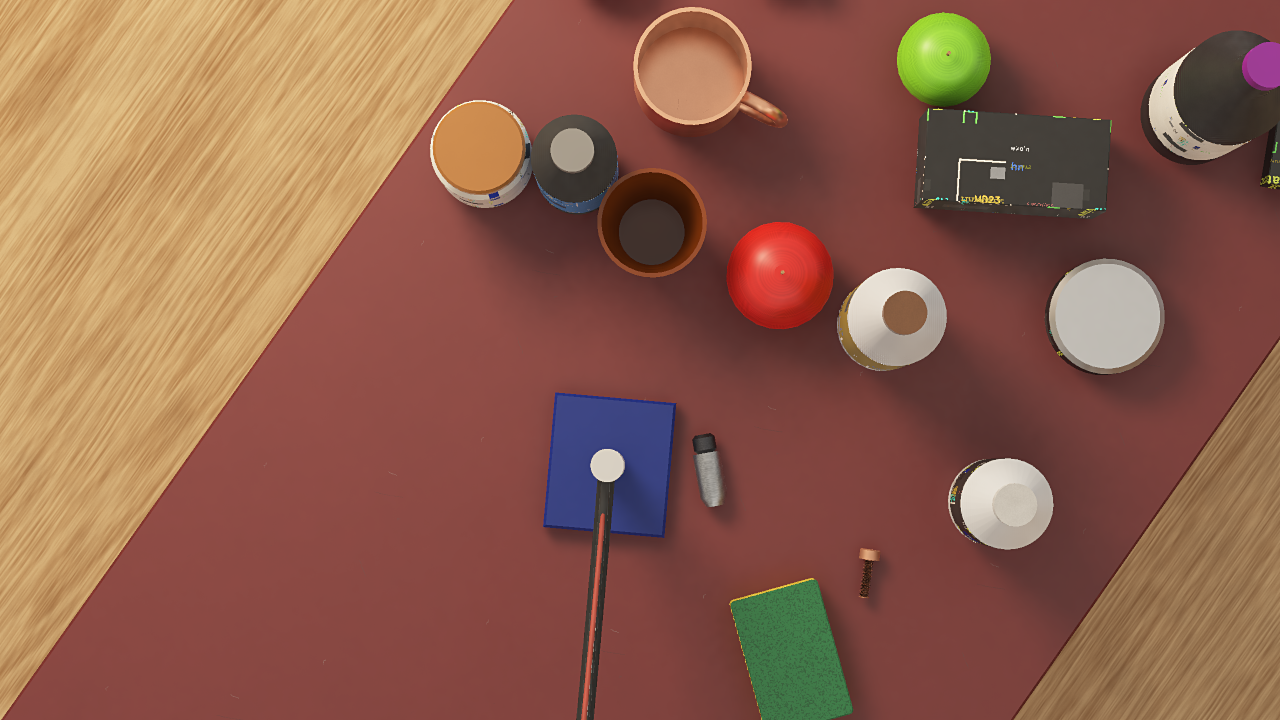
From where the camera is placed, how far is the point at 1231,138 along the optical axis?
7.248ft

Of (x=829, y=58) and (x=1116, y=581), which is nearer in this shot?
(x=829, y=58)

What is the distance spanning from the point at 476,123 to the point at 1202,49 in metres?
0.51

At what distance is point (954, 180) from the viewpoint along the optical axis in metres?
2.32

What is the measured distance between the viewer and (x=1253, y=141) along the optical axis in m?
2.40

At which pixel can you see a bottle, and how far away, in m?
(1214, 98), 2.181 m

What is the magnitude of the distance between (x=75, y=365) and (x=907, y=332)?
1.09 m

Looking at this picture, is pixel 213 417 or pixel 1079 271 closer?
pixel 1079 271

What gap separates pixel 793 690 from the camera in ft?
7.72

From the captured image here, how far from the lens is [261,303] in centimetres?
301.5

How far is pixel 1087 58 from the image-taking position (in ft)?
7.87

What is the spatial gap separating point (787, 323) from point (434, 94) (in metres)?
0.78

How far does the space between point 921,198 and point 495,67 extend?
335 mm

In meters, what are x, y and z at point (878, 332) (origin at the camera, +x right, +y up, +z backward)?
(0.165, 0.019, -2.222)

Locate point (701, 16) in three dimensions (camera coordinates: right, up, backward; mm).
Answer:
(45, 249, -2334)

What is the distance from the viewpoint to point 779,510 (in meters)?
2.39

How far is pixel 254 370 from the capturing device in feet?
7.85
